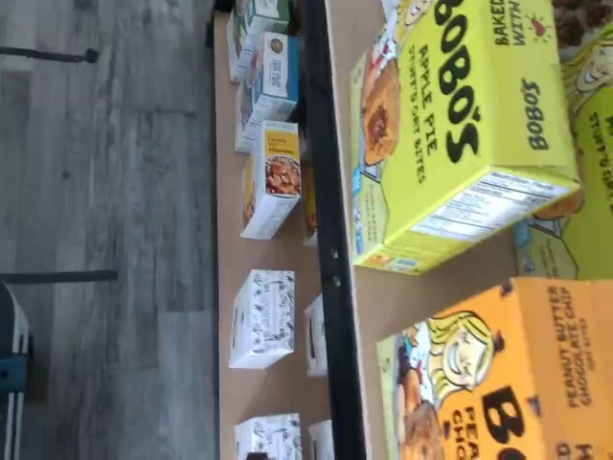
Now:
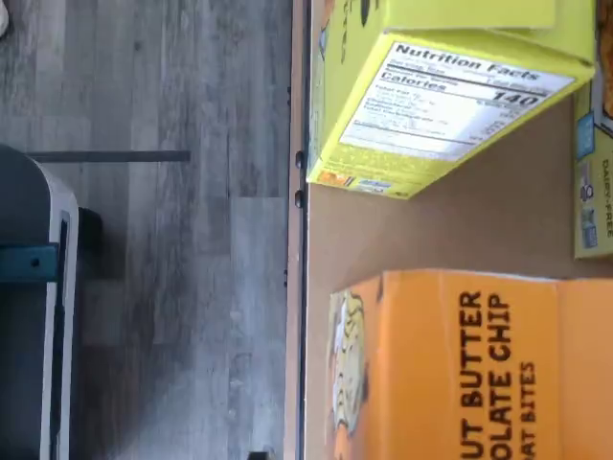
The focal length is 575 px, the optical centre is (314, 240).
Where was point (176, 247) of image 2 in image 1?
[103, 365]
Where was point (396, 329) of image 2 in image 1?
[523, 304]
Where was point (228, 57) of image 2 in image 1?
[154, 186]
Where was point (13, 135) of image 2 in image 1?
out of view
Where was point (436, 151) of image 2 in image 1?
[467, 234]
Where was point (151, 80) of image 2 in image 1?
[79, 205]
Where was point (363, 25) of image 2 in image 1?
[454, 162]
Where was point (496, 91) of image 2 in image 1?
[527, 196]
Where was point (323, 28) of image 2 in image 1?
[370, 163]
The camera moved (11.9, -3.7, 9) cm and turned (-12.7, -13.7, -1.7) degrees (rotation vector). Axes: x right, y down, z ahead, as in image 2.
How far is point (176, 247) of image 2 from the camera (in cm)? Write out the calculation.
Same point in image 1: (103, 365)
Lens distortion: small
With the camera's turn undone = (103, 365) rotated by (12.7, 13.7, 1.7) degrees = (251, 228)
Disparity in x = 251 - 176 = 75 px
Pixels from centre = 251 - 314 = -63 px
Depth = (focal length * move right - pixels from centre * move ahead) / disparity = (575 * 11.9 - (-63) * 9) / 75 = (6842.5 - (-567)) / 75 = 7409.5 / 75 = 98.8 cm
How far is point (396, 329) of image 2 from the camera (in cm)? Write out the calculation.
Same point in image 1: (523, 304)
Lens distortion: small
With the camera's turn undone = (523, 304) rotated by (12.7, 13.7, 1.7) degrees = (697, 185)
Disparity in x = 697 - 396 = 301 px
Pixels from centre = 697 - 314 = 383 px
Depth = (focal length * move right - pixels from centre * move ahead) / disparity = (575 * 11.9 - 383 * 9) / 301 = (6842.5 - 3447) / 301 = 3395.5 / 301 = 11.3 cm
